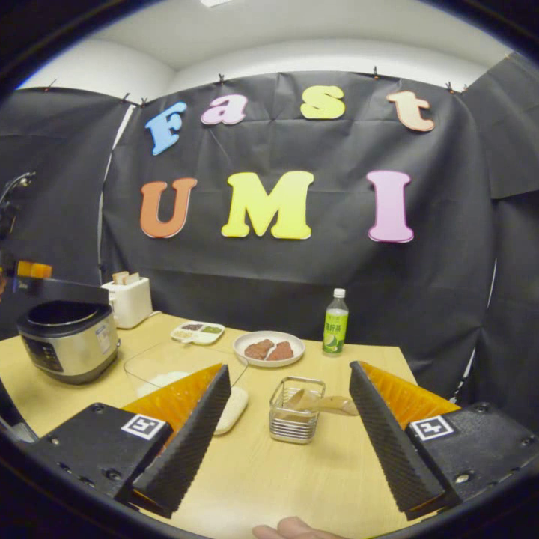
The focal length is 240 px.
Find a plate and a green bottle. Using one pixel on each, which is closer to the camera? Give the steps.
Plate: at (256, 335), depth ≈ 70.8 cm
Green bottle: at (336, 313), depth ≈ 62.0 cm
Comparison: 62.0 < 70.8
Answer: green bottle
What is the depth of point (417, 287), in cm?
79.6
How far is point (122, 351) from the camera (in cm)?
50.8
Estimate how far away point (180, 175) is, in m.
0.898
